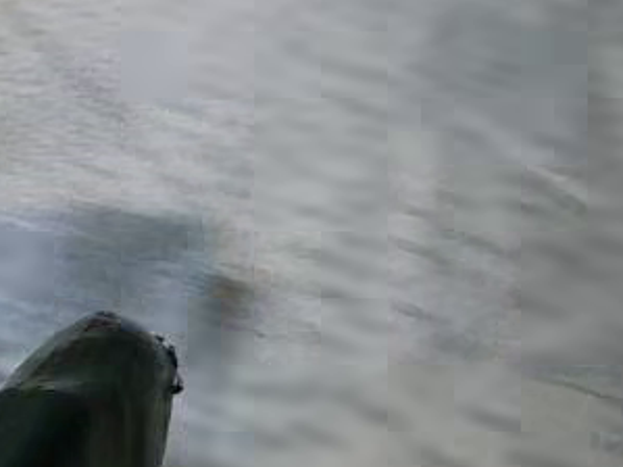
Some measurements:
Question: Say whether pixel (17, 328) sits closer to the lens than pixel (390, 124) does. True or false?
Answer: true

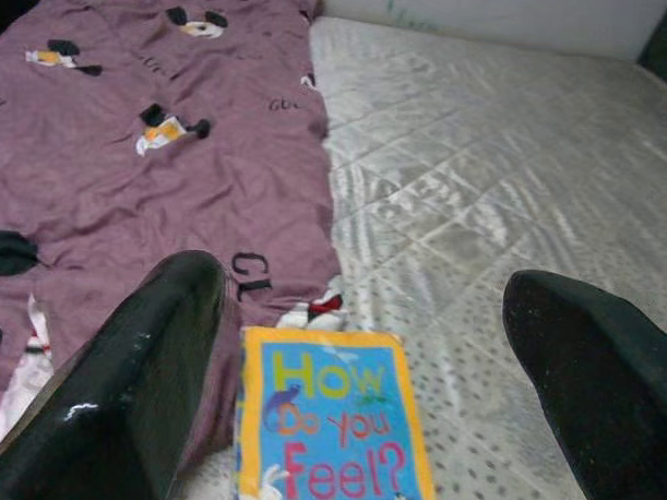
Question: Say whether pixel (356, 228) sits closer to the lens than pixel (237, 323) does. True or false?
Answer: false

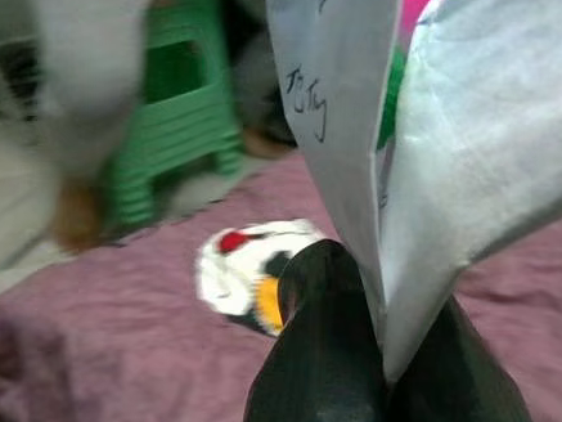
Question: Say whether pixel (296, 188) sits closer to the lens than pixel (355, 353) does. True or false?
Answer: false

